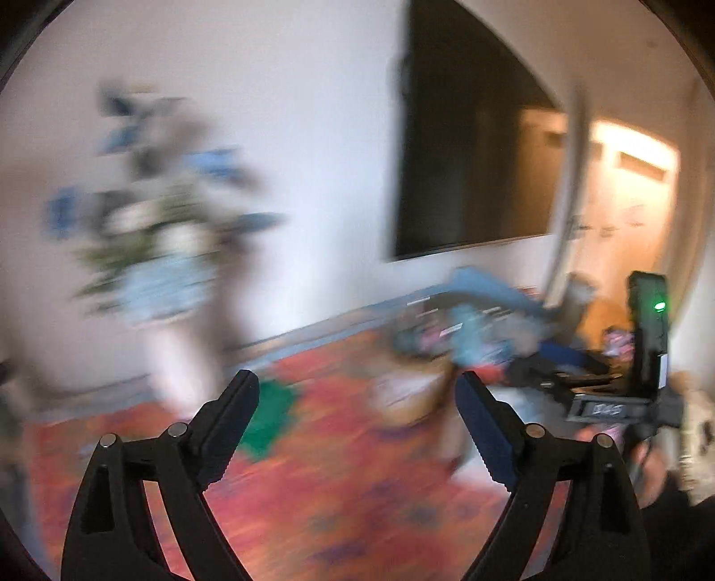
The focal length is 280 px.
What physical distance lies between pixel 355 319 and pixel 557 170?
99.5 centimetres

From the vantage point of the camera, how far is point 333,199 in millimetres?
431

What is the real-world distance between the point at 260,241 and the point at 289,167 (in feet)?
0.391

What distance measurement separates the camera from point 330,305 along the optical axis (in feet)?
1.731

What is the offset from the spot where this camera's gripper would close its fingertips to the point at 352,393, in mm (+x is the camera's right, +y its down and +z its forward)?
(-2, 101, 253)

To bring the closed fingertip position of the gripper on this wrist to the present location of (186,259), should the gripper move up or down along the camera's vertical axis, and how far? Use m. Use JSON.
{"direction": "up", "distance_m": 0.073}

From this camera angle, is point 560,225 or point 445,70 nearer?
point 445,70

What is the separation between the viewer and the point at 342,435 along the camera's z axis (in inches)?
12.53

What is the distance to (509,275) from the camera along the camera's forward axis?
102.1 centimetres

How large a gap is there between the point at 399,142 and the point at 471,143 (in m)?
0.191

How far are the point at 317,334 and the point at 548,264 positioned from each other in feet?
5.044

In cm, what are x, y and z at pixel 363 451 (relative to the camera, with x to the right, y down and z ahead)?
(1.1, 18.5, 30.0)

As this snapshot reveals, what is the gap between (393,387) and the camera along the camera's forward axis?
31.2 centimetres

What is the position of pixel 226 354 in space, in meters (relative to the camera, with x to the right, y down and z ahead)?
(-0.219, 0.094, 0.428)

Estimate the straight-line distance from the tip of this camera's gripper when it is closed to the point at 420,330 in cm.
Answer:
19.1

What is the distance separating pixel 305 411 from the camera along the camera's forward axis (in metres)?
0.347

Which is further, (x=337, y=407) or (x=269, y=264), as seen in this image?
(x=269, y=264)

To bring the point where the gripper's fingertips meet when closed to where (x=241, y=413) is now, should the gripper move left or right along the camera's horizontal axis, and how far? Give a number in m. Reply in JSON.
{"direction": "left", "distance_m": 0.042}

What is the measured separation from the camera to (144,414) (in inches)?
11.04

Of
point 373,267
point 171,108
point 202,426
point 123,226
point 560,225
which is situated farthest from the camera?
point 560,225

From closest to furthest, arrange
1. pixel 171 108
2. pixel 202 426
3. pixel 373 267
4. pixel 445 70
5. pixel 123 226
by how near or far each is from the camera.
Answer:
pixel 202 426, pixel 123 226, pixel 171 108, pixel 445 70, pixel 373 267

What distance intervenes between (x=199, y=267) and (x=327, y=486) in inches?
10.57

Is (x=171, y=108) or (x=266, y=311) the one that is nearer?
(x=171, y=108)

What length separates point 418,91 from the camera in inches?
13.23

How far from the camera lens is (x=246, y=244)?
381mm

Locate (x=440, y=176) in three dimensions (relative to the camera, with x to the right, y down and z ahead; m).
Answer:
(0.151, -0.215, 0.433)

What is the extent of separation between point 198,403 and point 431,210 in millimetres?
466
